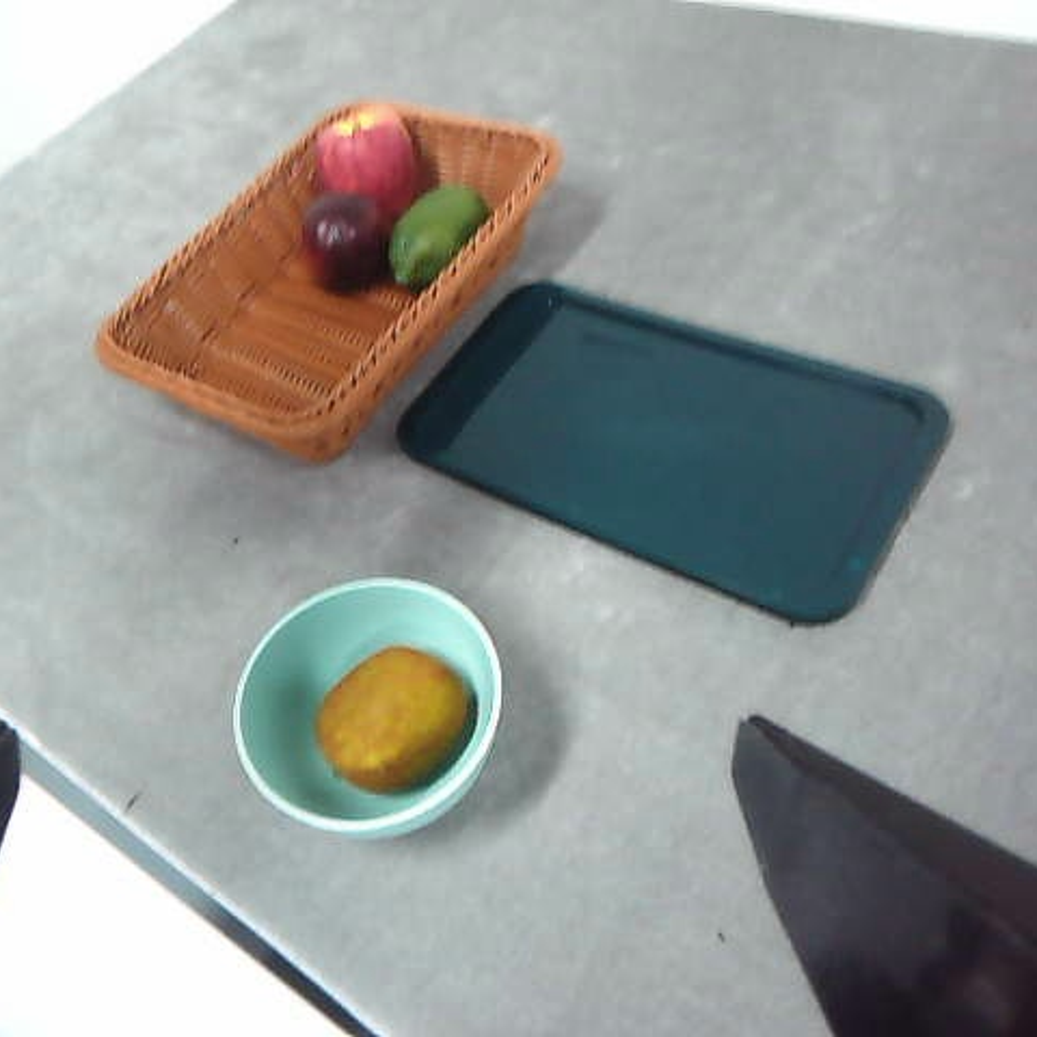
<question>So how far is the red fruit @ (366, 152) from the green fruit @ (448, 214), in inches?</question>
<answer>3 in</answer>
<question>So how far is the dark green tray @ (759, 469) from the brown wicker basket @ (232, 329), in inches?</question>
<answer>14 in</answer>
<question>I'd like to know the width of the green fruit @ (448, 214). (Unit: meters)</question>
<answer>0.04 m</answer>
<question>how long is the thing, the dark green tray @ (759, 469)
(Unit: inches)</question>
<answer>10 in</answer>
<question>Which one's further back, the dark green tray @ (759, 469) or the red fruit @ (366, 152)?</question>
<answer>The red fruit</answer>
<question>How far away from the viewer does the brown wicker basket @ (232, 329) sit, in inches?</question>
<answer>26 in</answer>
